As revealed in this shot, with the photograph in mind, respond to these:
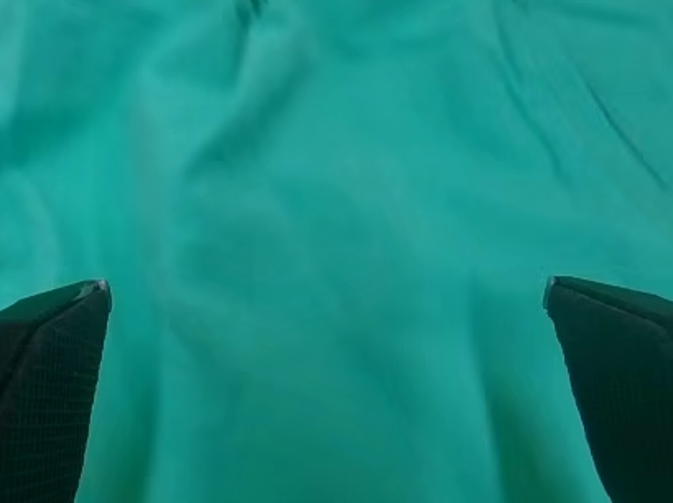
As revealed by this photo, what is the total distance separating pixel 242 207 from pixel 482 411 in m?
0.064

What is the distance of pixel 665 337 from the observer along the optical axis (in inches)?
3.08

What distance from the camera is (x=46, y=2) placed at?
17.9 centimetres

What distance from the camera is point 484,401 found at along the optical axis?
0.125 m

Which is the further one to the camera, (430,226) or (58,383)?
(430,226)

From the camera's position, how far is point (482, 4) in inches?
7.26

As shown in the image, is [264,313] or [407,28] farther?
[407,28]

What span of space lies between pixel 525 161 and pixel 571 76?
0.034m

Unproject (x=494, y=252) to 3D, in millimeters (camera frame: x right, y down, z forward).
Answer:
(33, 0, 140)

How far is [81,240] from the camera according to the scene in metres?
0.147

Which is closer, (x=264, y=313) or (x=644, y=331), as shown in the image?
(x=644, y=331)

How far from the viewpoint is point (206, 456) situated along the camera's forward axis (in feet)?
0.373

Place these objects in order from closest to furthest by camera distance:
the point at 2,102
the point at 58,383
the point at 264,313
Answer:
the point at 58,383 < the point at 264,313 < the point at 2,102

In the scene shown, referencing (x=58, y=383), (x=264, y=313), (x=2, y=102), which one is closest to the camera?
(x=58, y=383)

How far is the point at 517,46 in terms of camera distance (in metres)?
0.177

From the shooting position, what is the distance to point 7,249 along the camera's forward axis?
0.484 ft

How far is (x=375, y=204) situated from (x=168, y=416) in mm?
61

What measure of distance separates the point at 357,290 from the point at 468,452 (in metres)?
0.037

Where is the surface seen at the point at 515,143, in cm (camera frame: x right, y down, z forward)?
(4.2, -2.6, 15.8)

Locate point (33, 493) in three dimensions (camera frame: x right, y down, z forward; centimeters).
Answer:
(-3.4, 2.8, 7.0)

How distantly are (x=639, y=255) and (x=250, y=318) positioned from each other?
0.083 metres

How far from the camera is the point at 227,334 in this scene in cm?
12.6

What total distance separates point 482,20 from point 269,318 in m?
0.107
